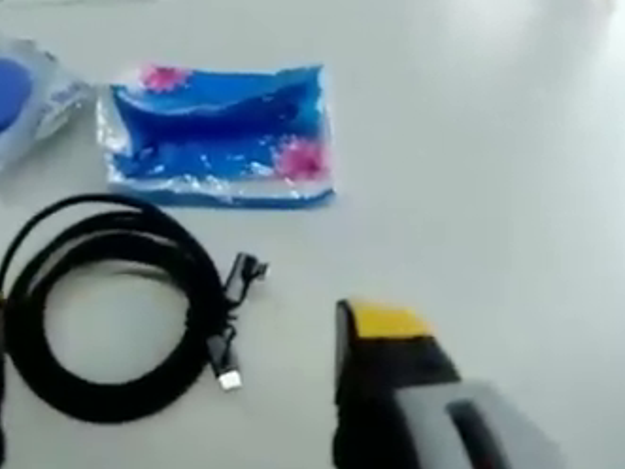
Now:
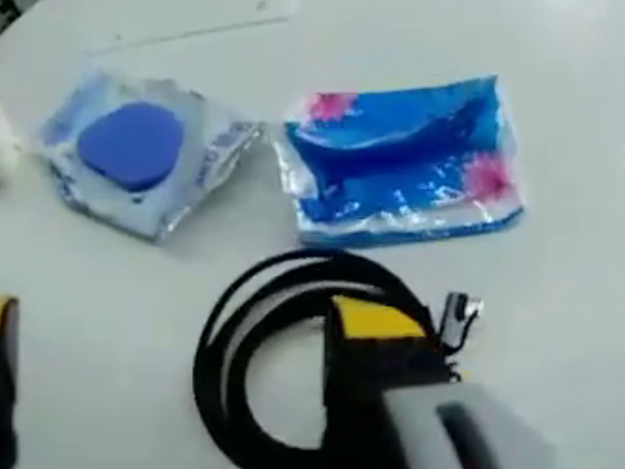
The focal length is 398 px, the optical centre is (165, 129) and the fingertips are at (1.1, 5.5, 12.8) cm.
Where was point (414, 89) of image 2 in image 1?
[252, 74]
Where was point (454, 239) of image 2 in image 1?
[255, 208]
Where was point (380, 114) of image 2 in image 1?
[209, 90]
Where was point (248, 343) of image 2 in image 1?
[48, 278]
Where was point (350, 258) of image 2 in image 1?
[149, 211]
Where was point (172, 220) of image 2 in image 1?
[1, 163]
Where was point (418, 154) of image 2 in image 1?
[236, 129]
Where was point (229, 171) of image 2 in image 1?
[59, 124]
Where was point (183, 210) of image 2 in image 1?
[13, 156]
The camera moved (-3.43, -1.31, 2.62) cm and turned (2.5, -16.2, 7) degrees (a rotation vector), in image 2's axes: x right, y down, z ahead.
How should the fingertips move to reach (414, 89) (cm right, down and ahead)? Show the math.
In image 1: (252, 74)
Lens distortion: too large to triangulate
Depth by eye: about 22.6 cm
Right of the camera: about 16.6 cm
Down from the camera: about -2.7 cm
Offset = (right, down, depth) - fingertips = (16.6, -2.7, 22.6) - (1.1, 5.5, 12.8) = (15.5, -8.2, 9.8) cm
Between the fingers? no
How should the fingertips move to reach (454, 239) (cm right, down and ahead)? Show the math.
In image 1: (255, 208)
Lens distortion: too large to triangulate
Depth by eye: about 15.4 cm
Right of the camera: about 14.4 cm
Down from the camera: about 5.5 cm
Offset = (right, down, depth) - fingertips = (14.4, 5.5, 15.4) - (1.1, 5.5, 12.8) = (13.3, 0.0, 2.6) cm
Between the fingers? no
